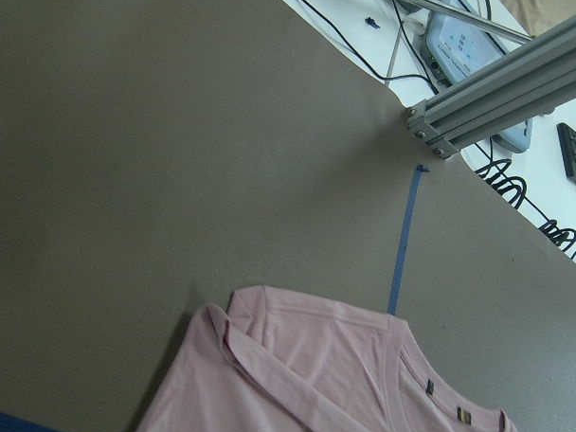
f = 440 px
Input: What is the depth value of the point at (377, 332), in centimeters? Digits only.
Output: 37.8
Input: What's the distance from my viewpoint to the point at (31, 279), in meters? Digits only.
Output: 0.242
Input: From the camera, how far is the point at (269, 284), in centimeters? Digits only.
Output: 32.9
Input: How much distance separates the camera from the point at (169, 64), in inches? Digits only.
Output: 13.2
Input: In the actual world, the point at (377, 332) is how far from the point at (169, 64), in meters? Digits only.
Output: 0.275
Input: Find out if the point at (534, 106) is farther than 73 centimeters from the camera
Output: Nope.
